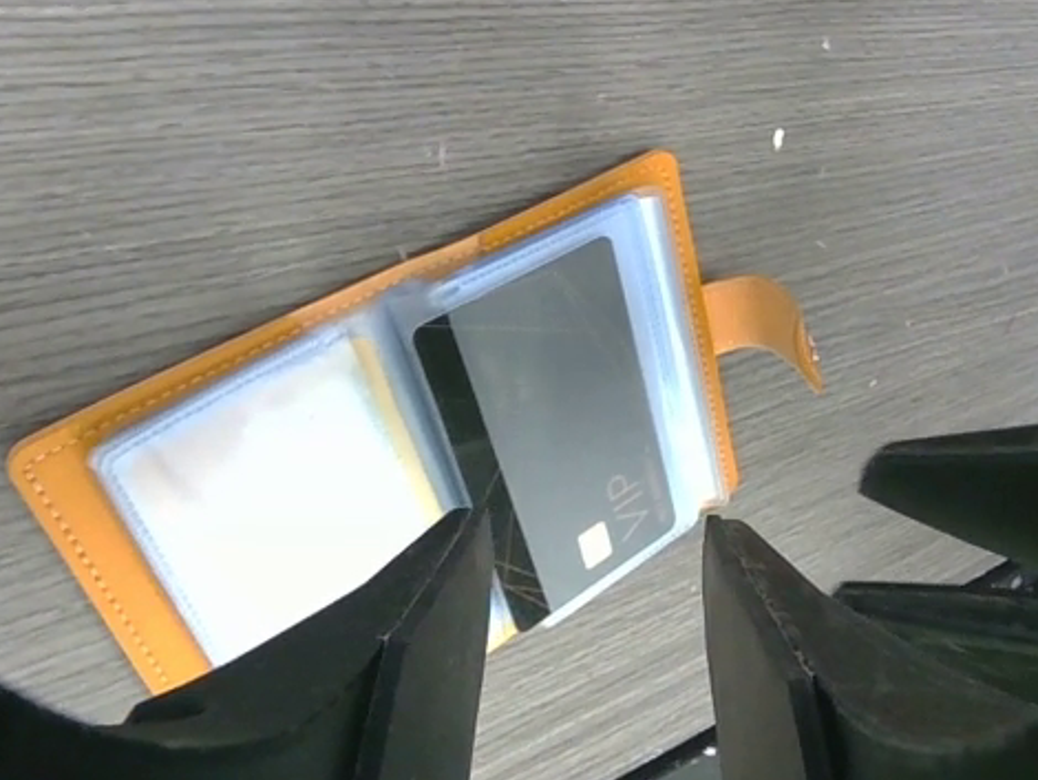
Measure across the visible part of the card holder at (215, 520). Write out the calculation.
Physical size ≈ 17.8 cm
Edges: (99, 613), (791, 299)
Size in the image = sqrt((791 - 99)^2 + (613 - 299)^2) = 760 px
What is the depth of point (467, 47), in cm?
20.0
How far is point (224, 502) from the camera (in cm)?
18.8
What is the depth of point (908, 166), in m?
0.298
